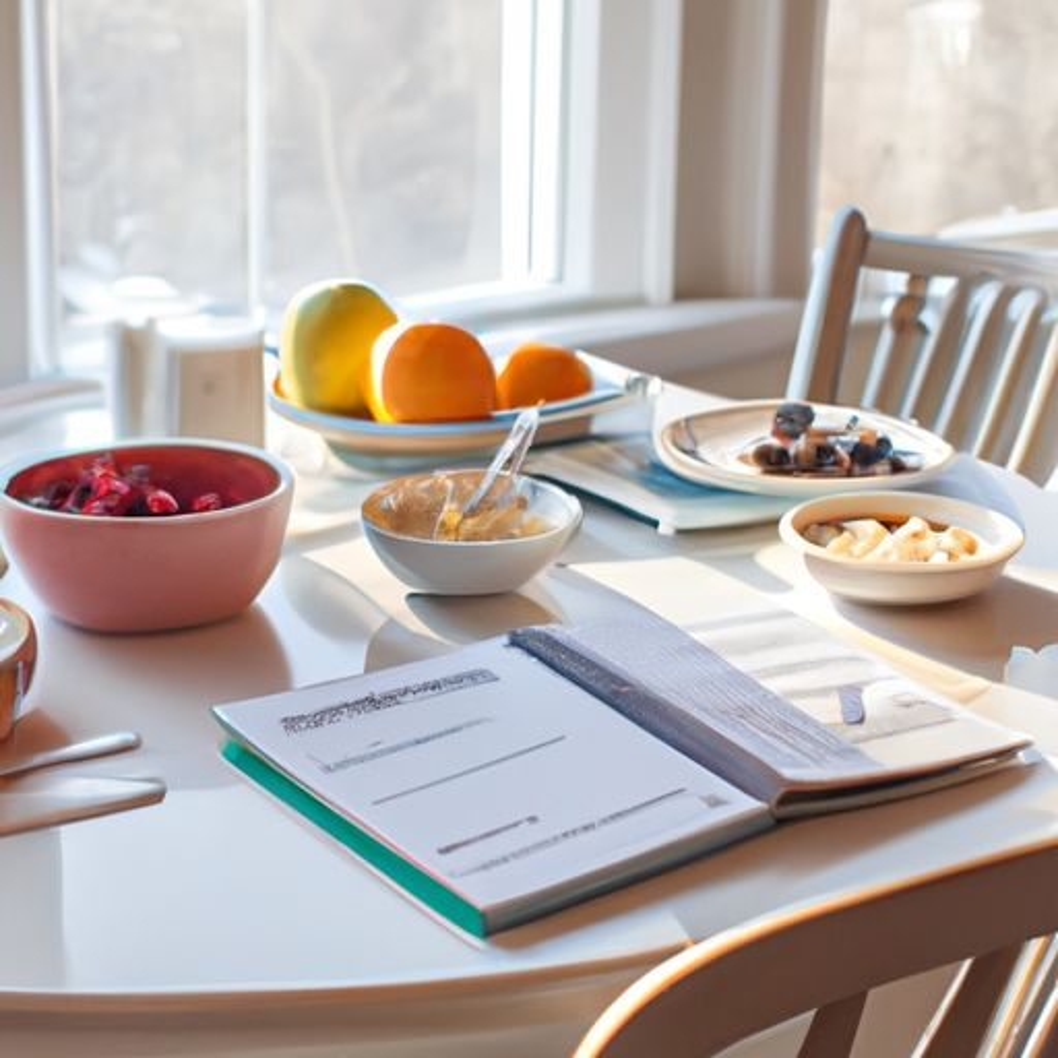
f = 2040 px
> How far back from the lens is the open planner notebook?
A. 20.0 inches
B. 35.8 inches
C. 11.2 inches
B.
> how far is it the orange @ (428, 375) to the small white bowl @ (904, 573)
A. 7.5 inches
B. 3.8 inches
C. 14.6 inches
C.
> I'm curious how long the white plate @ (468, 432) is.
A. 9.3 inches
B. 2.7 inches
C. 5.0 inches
A.
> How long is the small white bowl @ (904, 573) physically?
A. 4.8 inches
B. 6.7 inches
A.
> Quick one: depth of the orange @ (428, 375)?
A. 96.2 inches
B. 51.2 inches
B.
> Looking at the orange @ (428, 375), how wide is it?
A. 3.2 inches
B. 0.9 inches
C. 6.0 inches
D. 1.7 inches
A.
